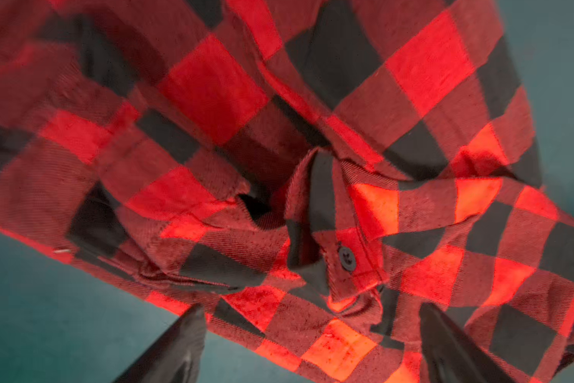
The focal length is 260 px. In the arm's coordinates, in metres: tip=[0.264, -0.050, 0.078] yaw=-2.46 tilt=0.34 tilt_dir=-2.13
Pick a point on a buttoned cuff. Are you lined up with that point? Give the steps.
Buttoned cuff: pixel (345, 259)
Spot straight below the gripper: (279, 244)
Gap right in the picture ≈ 0.028 m
Gap up in the picture ≈ 0.002 m
Picture right, in the arm's axes = (cos(yaw), sin(yaw)) = (cos(-2.46), sin(-2.46)) = (-0.777, -0.630)
Picture up, in the arm's axes = (-sin(yaw), cos(yaw)) = (0.630, -0.777)
Move = gap right × picture right + gap up × picture up = 0.028 × (-0.777, -0.630) + 0.002 × (0.630, -0.777) = (-0.020, -0.019) m
Goal = tip + move = (0.264, -0.050) + (-0.020, -0.019) = (0.244, -0.069) m
Distance to move = √((-0.020)² + (-0.019)²) = 0.028 m
Lined up (within 0.02 m)? 0.028 ≥ 0.02, so no
